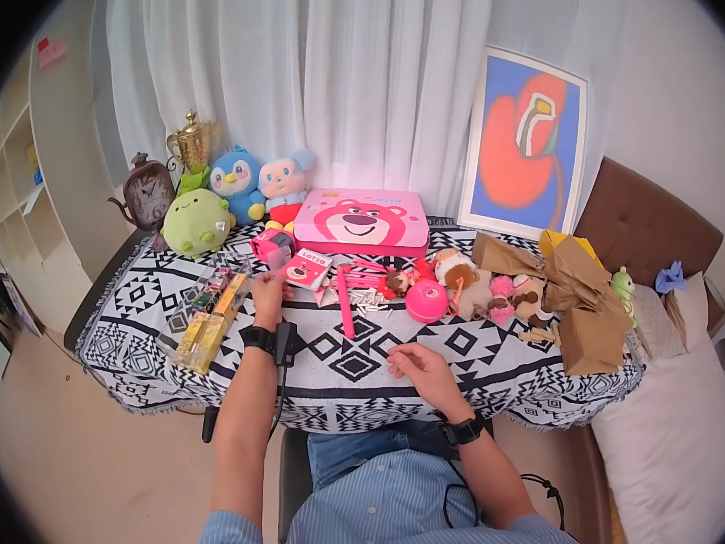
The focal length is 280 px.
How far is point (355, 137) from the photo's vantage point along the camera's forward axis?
0.666m

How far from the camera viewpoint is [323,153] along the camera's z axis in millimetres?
700

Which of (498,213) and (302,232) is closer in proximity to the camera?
(302,232)

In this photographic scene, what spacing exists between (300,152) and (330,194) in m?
0.144

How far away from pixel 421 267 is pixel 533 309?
0.255 m

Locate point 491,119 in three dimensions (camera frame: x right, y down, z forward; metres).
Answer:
(0.350, -0.431, 0.629)

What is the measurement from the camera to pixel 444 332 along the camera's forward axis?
50.1 cm

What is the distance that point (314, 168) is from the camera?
28.54 inches

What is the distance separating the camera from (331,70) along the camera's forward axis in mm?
537

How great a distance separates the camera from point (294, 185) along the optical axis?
68.7cm

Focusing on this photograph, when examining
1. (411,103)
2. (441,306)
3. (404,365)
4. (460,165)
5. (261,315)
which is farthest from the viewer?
(460,165)

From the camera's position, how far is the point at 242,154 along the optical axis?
2.153ft

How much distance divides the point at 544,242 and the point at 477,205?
22.6cm

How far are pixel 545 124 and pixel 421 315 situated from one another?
65.6cm

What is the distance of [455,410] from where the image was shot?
34.4 cm

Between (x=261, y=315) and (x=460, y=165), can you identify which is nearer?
(x=261, y=315)

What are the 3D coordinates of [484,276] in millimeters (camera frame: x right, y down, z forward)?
(256, 7, 546)

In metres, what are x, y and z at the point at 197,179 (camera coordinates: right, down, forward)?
(-0.438, -0.246, 0.608)

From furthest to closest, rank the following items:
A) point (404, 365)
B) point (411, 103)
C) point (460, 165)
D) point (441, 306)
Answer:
point (460, 165), point (411, 103), point (441, 306), point (404, 365)

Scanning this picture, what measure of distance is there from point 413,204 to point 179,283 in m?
0.636

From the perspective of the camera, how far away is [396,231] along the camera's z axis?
2.015ft

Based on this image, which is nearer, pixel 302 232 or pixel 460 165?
pixel 302 232

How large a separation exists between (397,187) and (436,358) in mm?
537
